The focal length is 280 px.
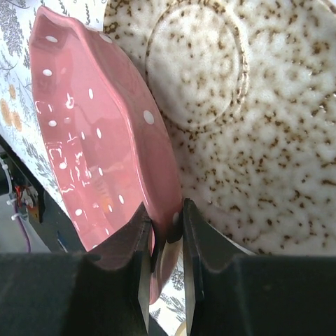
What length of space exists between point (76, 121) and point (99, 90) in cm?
5.4

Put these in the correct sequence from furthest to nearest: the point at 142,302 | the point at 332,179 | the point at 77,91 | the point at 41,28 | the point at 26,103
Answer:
1. the point at 26,103
2. the point at 77,91
3. the point at 41,28
4. the point at 332,179
5. the point at 142,302

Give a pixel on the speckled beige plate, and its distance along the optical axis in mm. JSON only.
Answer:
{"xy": [276, 126], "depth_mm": 121}

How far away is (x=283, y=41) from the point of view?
0.360 feet

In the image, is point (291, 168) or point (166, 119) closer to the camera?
point (291, 168)

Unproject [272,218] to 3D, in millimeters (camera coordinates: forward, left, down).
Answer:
(134, -52, 25)

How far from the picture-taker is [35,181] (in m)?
0.390

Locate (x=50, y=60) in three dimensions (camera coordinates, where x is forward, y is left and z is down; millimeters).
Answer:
(200, 85, -78)

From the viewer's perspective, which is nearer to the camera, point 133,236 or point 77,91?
point 133,236

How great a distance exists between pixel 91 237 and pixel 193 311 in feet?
0.665

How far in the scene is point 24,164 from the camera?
41.4 cm

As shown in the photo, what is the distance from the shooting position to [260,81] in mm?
121

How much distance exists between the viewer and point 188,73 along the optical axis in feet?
0.483

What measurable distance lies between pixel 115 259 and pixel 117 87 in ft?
0.234

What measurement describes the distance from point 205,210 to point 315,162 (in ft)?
0.216

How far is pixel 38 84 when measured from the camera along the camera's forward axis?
214mm

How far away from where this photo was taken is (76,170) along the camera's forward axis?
248 millimetres

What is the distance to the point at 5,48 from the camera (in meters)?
0.329
